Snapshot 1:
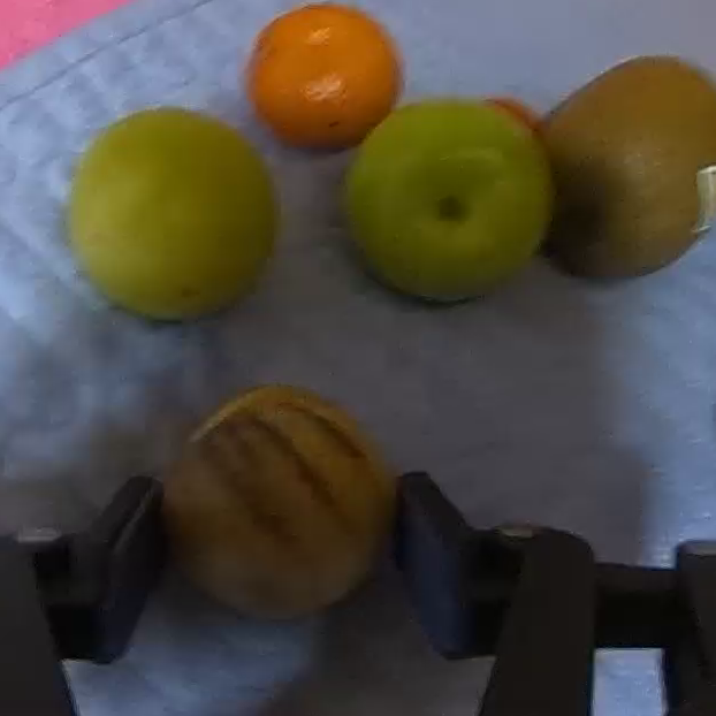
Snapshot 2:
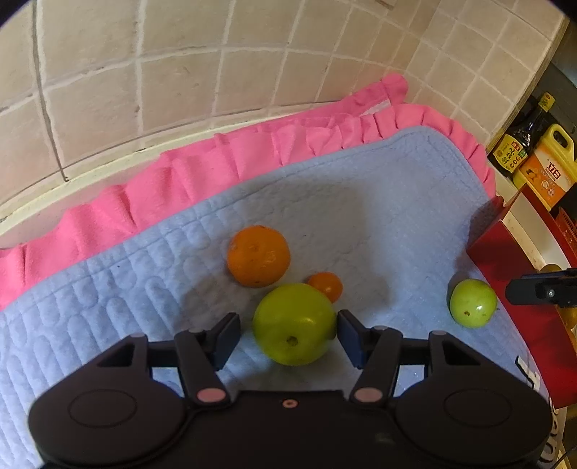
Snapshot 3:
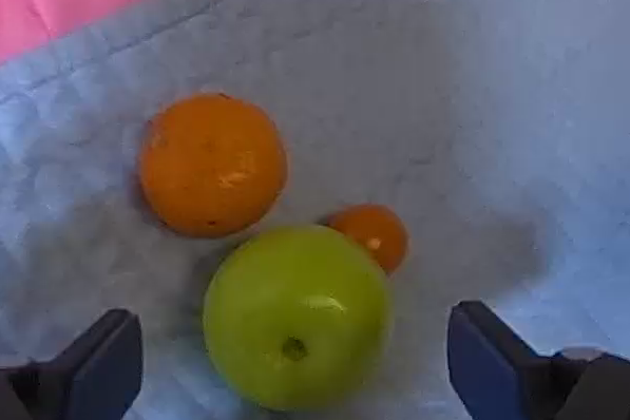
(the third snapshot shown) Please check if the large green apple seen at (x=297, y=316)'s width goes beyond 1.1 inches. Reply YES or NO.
YES
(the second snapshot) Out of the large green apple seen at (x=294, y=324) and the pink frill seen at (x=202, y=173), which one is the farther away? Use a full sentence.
Seen from the camera, of the large green apple seen at (x=294, y=324) and the pink frill seen at (x=202, y=173) the further one is the pink frill.
